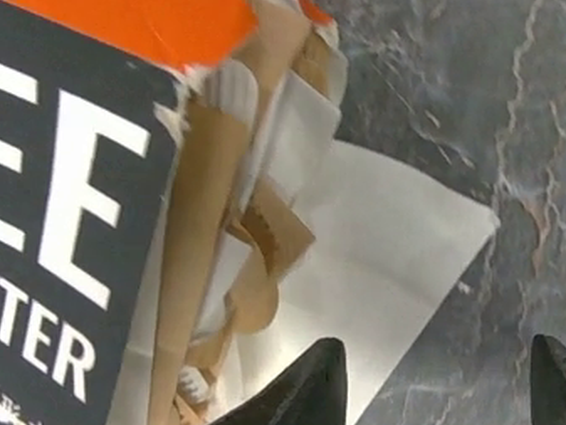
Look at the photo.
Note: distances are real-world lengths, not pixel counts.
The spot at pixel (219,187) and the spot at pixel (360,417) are 8.4 centimetres apart.
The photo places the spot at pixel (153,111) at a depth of 9.6 centimetres.
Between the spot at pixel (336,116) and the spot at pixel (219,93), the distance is 3.6 centimetres.
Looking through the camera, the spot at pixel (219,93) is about 10.3 centimetres away.
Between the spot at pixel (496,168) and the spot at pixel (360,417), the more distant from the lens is the spot at pixel (360,417).
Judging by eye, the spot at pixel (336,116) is 13.4 centimetres from the camera.
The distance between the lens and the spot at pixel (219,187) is 11.6 centimetres.
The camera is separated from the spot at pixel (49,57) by 10.0 centimetres.
